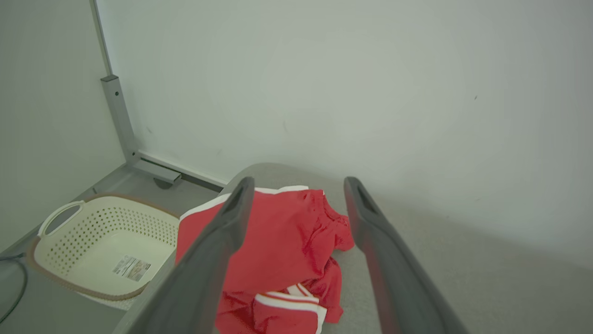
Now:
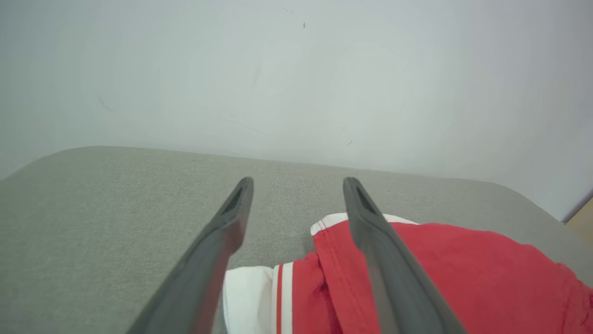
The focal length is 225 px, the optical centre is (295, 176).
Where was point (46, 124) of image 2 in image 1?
[240, 131]
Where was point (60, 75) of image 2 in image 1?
[263, 101]
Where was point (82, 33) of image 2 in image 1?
[290, 75]
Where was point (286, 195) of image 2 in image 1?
[437, 257]
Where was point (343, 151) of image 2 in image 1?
[473, 206]
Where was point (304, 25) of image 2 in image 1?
[482, 95]
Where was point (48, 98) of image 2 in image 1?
[249, 115]
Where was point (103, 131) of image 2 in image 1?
[278, 144]
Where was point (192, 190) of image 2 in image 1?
hidden
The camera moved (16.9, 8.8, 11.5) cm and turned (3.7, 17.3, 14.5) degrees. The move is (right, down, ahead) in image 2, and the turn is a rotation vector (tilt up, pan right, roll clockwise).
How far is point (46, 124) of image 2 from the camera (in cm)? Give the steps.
Match in image 1: (240, 131)
Lens distortion: too large to triangulate
Depth ≈ 45.2 cm
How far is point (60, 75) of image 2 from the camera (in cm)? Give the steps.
Match in image 1: (263, 101)
Lens distortion: too large to triangulate
Depth ≈ 41.3 cm
